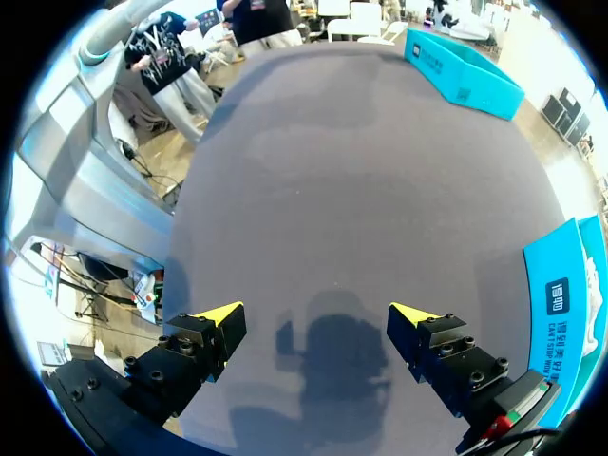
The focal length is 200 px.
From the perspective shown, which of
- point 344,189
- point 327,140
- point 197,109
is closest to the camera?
point 344,189

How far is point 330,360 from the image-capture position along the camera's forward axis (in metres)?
0.208

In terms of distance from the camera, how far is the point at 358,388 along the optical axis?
190mm

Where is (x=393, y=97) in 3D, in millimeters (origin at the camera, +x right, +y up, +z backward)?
(184, 327, -373)

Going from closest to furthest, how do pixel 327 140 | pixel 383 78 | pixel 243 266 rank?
pixel 243 266
pixel 327 140
pixel 383 78

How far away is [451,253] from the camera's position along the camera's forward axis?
9.34 inches

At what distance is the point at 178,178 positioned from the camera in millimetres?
1393

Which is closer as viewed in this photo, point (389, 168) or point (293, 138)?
point (389, 168)

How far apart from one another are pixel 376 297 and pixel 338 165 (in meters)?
0.206

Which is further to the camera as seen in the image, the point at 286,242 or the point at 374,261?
the point at 286,242

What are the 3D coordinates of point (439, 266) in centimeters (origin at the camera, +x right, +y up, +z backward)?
(16.6, -4.5, -23.3)

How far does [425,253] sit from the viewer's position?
243mm

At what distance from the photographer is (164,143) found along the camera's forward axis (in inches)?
66.52

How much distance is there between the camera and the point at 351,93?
1.265ft

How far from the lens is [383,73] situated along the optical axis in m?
0.426

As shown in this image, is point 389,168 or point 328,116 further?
point 328,116

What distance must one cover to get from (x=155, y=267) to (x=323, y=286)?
2.492 feet

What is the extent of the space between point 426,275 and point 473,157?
0.282 meters

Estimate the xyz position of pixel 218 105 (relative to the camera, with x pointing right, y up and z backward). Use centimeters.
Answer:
(-28.5, 36.7, -43.7)

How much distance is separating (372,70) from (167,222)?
845 millimetres

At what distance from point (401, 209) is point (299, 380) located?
0.270 meters

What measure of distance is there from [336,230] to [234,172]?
8.41 inches

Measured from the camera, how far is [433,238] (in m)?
0.248
